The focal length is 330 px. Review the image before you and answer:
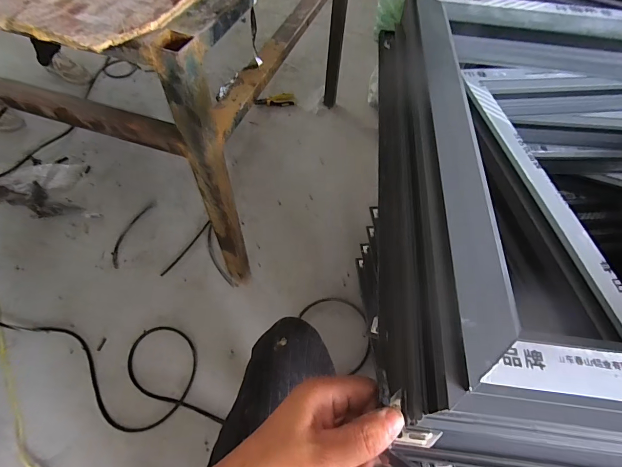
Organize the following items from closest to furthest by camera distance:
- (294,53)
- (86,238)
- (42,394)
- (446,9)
(446,9), (42,394), (86,238), (294,53)

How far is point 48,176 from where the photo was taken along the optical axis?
48.45 inches

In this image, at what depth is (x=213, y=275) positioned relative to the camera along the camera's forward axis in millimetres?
1040

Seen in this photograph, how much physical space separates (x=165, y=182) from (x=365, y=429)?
119.3cm

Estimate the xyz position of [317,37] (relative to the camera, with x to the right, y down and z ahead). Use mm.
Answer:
(34, -1005, 1708)

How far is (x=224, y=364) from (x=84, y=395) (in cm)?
34.9

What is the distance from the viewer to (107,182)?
1221 millimetres

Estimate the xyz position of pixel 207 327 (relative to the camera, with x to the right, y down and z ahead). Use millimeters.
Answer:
(-299, 269, 960)

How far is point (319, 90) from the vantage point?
5.160ft

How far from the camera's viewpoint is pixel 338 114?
4.907 ft

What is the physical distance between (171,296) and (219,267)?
0.163 metres

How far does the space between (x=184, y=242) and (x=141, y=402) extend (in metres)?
0.485

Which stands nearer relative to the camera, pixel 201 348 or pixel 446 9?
pixel 446 9

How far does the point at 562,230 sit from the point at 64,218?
1.336m

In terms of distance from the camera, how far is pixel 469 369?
17.8cm

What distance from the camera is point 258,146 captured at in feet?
4.364

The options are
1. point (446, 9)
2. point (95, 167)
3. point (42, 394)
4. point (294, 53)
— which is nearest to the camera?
point (446, 9)

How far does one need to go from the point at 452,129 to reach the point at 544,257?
0.166 m

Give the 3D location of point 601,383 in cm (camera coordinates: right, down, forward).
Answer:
(15.5, 8.0, 17.8)

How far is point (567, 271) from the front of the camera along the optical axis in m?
0.308

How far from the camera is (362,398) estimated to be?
23.5 cm

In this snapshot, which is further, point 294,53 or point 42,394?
point 294,53

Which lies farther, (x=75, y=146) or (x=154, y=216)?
(x=75, y=146)
